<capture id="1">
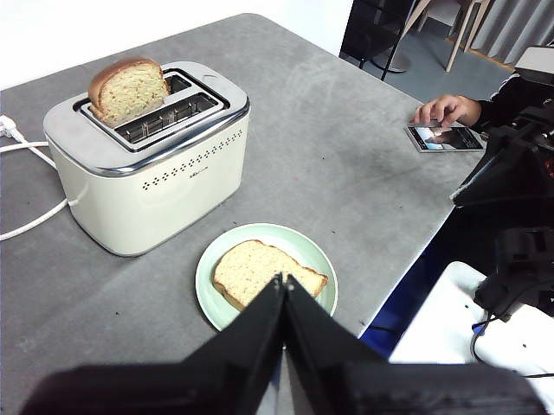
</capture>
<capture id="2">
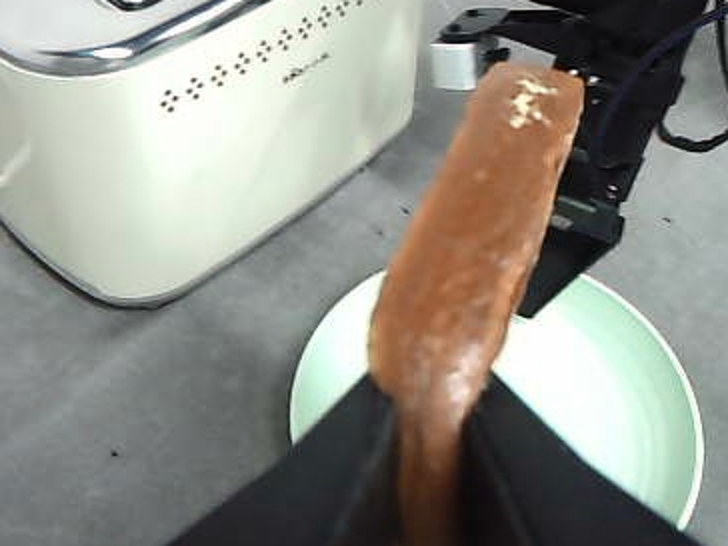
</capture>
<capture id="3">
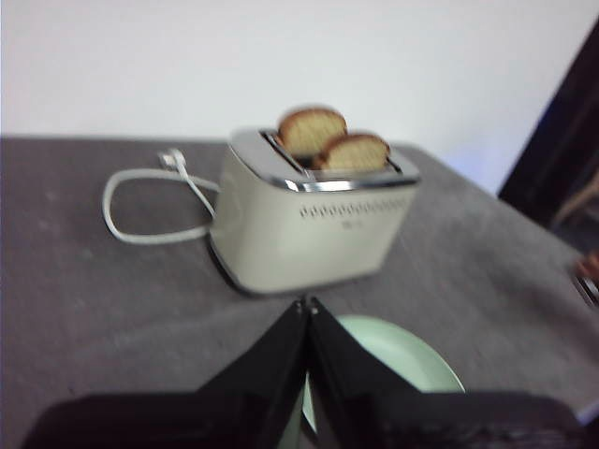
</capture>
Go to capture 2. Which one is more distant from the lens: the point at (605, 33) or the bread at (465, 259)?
I'd go with the point at (605, 33).
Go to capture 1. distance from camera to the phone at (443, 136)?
Close to 35.1 inches.
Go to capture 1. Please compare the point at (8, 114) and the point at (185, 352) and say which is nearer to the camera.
The point at (185, 352) is nearer the lens.
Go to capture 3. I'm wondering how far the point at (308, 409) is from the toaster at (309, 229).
Around 7.5 inches, point to point.
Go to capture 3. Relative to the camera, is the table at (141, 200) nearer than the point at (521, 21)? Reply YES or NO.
YES
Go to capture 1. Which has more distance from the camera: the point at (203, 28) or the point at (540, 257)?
That's the point at (203, 28).
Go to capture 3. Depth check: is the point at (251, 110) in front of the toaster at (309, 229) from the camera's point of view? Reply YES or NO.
NO
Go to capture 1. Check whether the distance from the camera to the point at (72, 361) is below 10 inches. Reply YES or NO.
NO
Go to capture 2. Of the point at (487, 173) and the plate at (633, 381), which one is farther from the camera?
That would be the plate at (633, 381).
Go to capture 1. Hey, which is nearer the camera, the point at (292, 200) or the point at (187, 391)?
The point at (187, 391) is closer.
